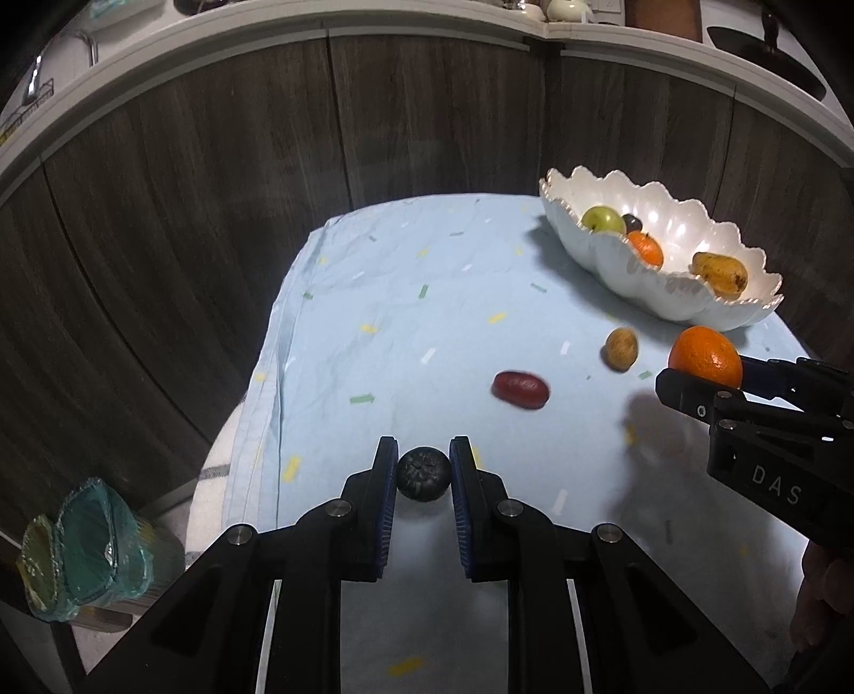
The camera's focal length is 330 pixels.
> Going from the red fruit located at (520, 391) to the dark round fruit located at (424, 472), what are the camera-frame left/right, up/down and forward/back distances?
left 0.054 m / down 0.021 m / back 0.072 m
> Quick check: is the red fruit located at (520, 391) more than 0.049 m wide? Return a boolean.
false
